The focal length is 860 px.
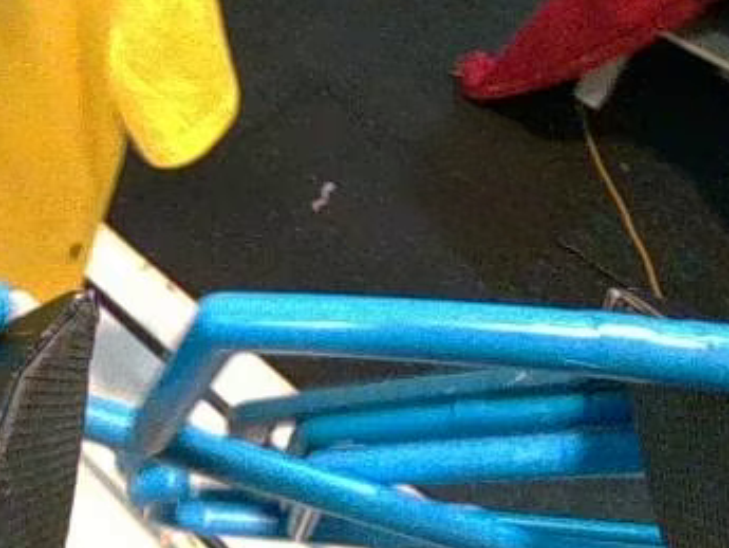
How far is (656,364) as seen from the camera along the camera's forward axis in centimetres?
9.3

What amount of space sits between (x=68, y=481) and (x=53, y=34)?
47.6 centimetres

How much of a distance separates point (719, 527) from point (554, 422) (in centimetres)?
3.1

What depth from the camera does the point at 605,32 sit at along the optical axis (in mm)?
1203

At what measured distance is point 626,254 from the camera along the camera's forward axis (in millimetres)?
1289

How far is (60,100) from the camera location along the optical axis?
54.8cm

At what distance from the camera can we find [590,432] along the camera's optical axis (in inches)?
4.61

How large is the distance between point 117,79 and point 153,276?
0.62 m

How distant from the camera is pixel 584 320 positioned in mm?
100

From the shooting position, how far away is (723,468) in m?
0.09

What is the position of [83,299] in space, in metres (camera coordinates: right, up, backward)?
(-0.034, -0.003, -0.102)

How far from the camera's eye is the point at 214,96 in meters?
0.56

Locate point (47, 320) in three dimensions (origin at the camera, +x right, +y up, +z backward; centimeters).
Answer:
(-3.6, -0.5, -9.6)

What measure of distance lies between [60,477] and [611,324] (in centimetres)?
6.1

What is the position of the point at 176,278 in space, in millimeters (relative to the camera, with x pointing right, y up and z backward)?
(-247, -5, -1115)

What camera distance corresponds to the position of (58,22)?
19.91 inches

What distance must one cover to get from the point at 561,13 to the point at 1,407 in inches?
50.63
